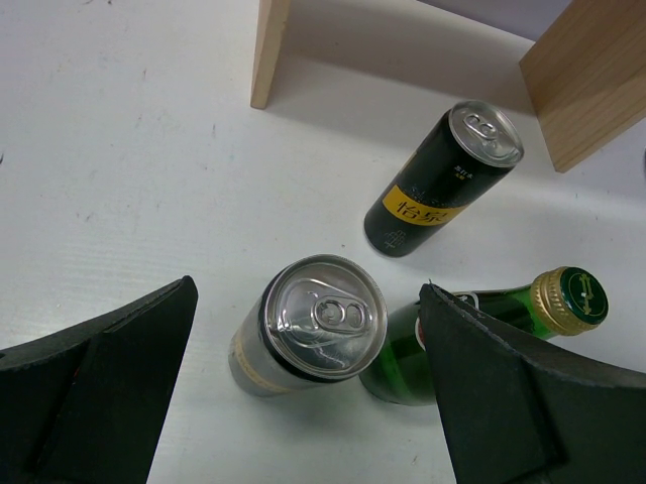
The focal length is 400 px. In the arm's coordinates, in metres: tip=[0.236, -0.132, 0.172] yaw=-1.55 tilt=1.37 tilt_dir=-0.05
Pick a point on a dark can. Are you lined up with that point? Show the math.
Dark can: pixel (471, 148)
Going straight down, the gripper lands at: (292, 306)
Error right in the picture ≈ 0.107 m
Error up in the picture ≈ 0.113 m
Picture right, in the arm's axes = (cos(yaw), sin(yaw)) = (cos(-1.55), sin(-1.55)) = (0.021, -1.000)
Picture up, in the arm's axes = (-sin(yaw), cos(yaw)) = (1.000, 0.021)
Move = error right · picture right + error up · picture up = 0.107 · (0.021, -1.000) + 0.113 · (1.000, 0.021) = (0.115, -0.105) m
Target = tip + move = (0.236, -0.132) + (0.115, -0.105) = (0.351, -0.237) m
Length of the move = √(0.115² + (-0.105)²) = 0.156 m
Lined up (within 0.02 m)? 0.156 ≥ 0.02, so no
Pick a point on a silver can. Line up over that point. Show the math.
Silver can: pixel (313, 332)
Going straight down, the gripper lands at: (292, 306)
Error right in the picture ≈ 0.010 m
Error up in the picture ≈ -0.010 m
Picture right, in the arm's axes = (cos(yaw), sin(yaw)) = (cos(-1.55), sin(-1.55)) = (0.021, -1.000)
Picture up, in the arm's axes = (-sin(yaw), cos(yaw)) = (1.000, 0.021)
Move = error right · picture right + error up · picture up = 0.010 · (0.021, -1.000) + (-0.010) · (1.000, 0.021) = (-0.010, -0.010) m
Target = tip + move = (0.236, -0.132) + (-0.010, -0.010) = (0.226, -0.142) m
Length of the move = √((-0.010)² + (-0.010)²) = 0.014 m
Lined up already (within 0.02 m)? 0.014 < 0.02, so yes
